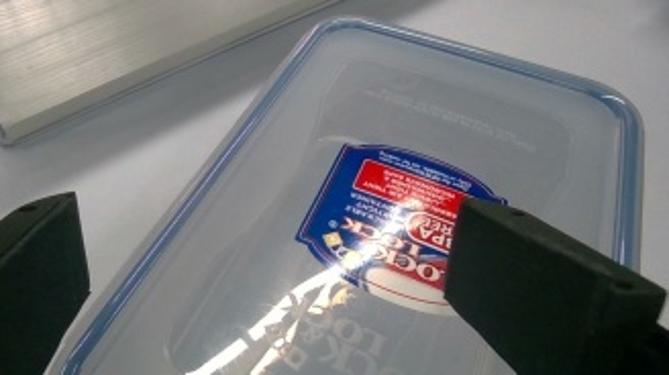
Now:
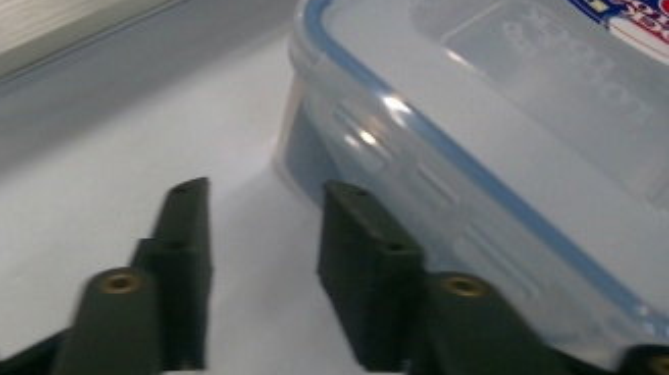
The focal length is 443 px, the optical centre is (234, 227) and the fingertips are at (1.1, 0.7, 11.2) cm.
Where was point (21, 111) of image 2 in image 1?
[123, 119]
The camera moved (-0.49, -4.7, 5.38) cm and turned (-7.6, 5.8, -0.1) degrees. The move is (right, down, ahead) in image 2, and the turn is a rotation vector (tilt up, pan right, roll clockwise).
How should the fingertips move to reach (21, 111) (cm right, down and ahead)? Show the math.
Match in image 1: (123, 119)
Lens distortion: small
With the camera's turn undone = (123, 119) rotated by (7.6, -5.8, 0.1) degrees = (68, 49)
Shift in y = 49 - 111 = -62 px
Pixels from centre = 49 - 227 = -178 px
Depth = (focal length · move down - pixels from centre · move ahead) / shift = (443 · (-4.7) - (-178) · 5.38) / (-62) = (-2082.1 - (-957.64)) / (-62) = -1124.46 / (-62) = 18.1 cm
Right of the camera = (x - centre x) · depth / focal length = (21 - 234) · 18.1 / 443 = -8.7 cm
Down from the camera = (y - centre y) · depth / focal length = (111 - 227) · 18.1 / 443 = -4.7 cm
From the fingertips = (right, down, depth) - fingertips = (-8.7, -4.7, 18.1) - (1.1, 0.7, 11.2) = (-9.8, -5.4, 6.9) cm
Between the fingers? no
